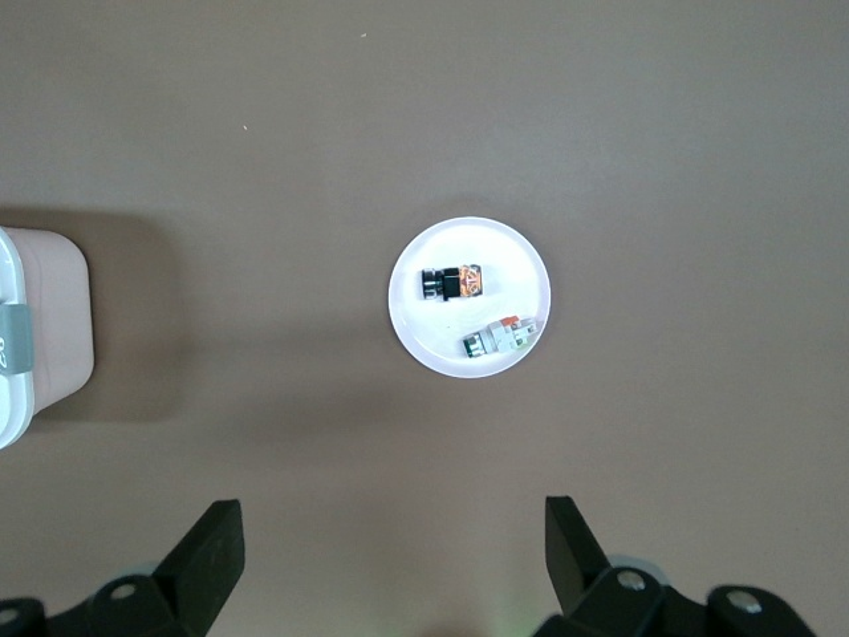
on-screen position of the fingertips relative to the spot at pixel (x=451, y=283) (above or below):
Below.
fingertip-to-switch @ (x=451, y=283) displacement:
4 centimetres to the right, 5 centimetres up, 42 centimetres forward.
